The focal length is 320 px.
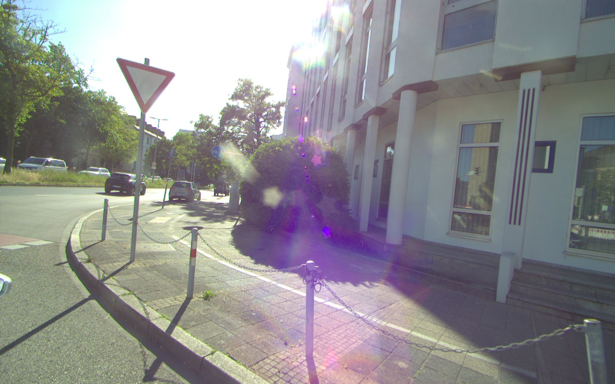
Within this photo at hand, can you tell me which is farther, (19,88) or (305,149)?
(19,88)

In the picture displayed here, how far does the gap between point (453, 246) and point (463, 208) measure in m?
0.92

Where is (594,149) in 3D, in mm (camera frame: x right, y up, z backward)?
(5664, 967, -6260)

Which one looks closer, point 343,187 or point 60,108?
point 343,187

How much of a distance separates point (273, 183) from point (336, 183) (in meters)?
1.94

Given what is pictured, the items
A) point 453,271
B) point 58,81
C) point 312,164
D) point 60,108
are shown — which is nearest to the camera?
point 453,271

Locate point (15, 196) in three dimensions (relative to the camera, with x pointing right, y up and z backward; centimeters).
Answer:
(-1265, 17, -1362)

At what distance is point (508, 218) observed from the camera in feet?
22.9

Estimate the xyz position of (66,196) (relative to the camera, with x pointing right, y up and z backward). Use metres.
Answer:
(-13.01, 0.24, -16.95)

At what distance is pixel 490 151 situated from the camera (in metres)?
7.48

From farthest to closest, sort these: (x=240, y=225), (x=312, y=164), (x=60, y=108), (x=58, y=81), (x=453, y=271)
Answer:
1. (x=60, y=108)
2. (x=58, y=81)
3. (x=240, y=225)
4. (x=312, y=164)
5. (x=453, y=271)

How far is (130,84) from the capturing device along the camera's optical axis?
486 centimetres

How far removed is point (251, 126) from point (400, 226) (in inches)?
1043

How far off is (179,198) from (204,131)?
8.52 metres

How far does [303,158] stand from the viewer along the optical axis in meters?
9.61

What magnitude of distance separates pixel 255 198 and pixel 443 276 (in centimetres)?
611

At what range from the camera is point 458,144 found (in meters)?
7.82

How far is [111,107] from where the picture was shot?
56.6 m

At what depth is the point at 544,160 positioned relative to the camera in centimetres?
671

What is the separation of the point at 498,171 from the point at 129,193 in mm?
22636

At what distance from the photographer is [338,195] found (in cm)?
983

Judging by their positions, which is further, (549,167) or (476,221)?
(476,221)

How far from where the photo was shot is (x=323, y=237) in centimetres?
914
